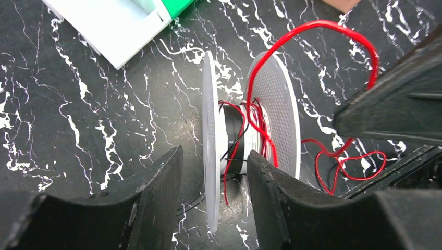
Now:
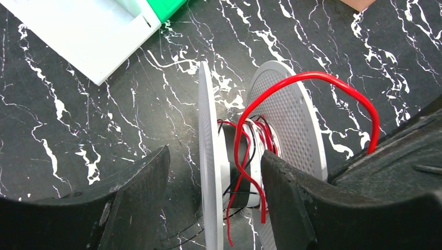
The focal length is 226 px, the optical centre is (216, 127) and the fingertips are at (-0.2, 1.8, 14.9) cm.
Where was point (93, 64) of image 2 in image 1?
[114, 51]
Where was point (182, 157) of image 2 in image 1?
[187, 134]
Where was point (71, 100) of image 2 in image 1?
[93, 82]
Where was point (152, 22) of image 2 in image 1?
[165, 17]
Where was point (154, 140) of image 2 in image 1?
[163, 118]
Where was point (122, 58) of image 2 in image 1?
[137, 48]
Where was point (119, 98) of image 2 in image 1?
[133, 82]
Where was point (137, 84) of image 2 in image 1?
[149, 70]
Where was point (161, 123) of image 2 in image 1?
[170, 104]
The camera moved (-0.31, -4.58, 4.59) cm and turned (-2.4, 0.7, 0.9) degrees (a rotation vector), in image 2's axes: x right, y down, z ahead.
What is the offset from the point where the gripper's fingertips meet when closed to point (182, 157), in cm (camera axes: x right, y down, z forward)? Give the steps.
Same point in image 1: (187, 134)
Lens distortion: small
Without the rotation = (187, 134) rotated by (2.4, -0.7, -0.9) degrees = (184, 125)
Shift in y = 125 − 157 = -32 px
Pixels from centre = 125 − 127 = -2 px
Depth = (focal length × move down − pixels from centre × move ahead) / shift = (226 × (-4.58) − (-2) × 4.59) / (-32) = (-1035.08 − (-9.18)) / (-32) = -1025.9 / (-32) = 32.1 cm
Right of the camera ≈ -5.0 cm
Down from the camera ≈ 4.3 cm
From the fingertips = (right, down, depth) − fingertips = (-5.0, 4.3, 32.1) − (-0.2, 1.8, 14.9) = (-4.8, 2.5, 17.2) cm
If I closed now, would that point be between the fingertips? no
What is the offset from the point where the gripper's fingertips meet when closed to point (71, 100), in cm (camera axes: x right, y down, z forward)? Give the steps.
Same point in image 1: (93, 82)
Lens distortion: small
Without the rotation = (93, 82) rotated by (2.4, -0.7, -0.9) degrees = (87, 74)
Shift in y = 74 − 100 = -26 px
Pixels from centre = 74 − 127 = -53 px
Depth = (focal length × move down − pixels from centre × move ahead) / shift = (226 × (-4.58) − (-53) × 4.59) / (-26) = (-1035.08 − (-243.27)) / (-26) = -791.81 / (-26) = 30.5 cm
Right of the camera ≈ -19.9 cm
Down from the camera ≈ -3.7 cm
From the fingertips = (right, down, depth) − fingertips = (-19.9, -3.7, 30.5) − (-0.2, 1.8, 14.9) = (-19.7, -5.5, 15.6) cm
If I closed now, would that point be between the fingertips? no
